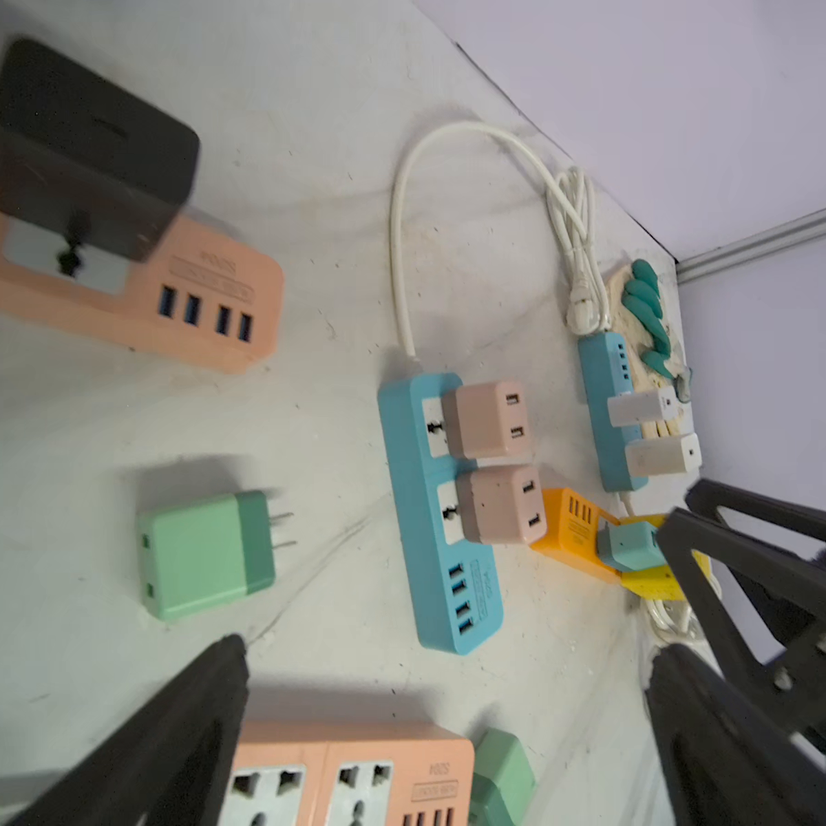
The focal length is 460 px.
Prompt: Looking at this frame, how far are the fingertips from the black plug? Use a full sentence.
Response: The gap from the gripper tips to the black plug is around 0.164 m.

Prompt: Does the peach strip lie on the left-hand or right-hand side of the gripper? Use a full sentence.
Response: The peach strip lies to the gripper's left.

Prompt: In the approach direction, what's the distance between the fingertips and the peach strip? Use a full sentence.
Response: Counting only the direction the gripper points, the peach strip is ahead of the jaw tips by 0.130 m.

